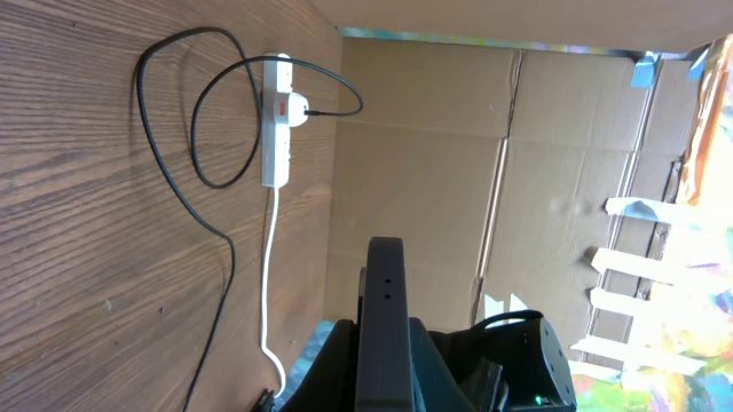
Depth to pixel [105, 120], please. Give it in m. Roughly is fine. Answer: 0.30 m
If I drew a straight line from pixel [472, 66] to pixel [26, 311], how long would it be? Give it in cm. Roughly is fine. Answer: 92 cm
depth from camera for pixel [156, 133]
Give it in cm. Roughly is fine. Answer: 36 cm
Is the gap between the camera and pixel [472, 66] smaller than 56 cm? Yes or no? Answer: No
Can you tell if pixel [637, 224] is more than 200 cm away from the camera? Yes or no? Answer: No
